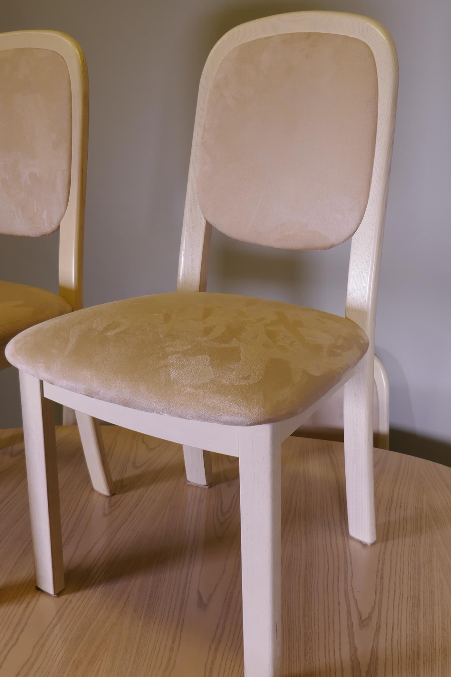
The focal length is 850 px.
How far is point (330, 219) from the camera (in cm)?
150.6
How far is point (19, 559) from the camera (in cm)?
152.5
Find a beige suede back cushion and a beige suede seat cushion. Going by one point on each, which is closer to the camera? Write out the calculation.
Beige suede back cushion: pixel (291, 140), depth ≈ 153.4 cm
Beige suede seat cushion: pixel (195, 355), depth ≈ 120.7 cm
Depths: 120.7 < 153.4
Closer: beige suede seat cushion
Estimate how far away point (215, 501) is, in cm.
172.2
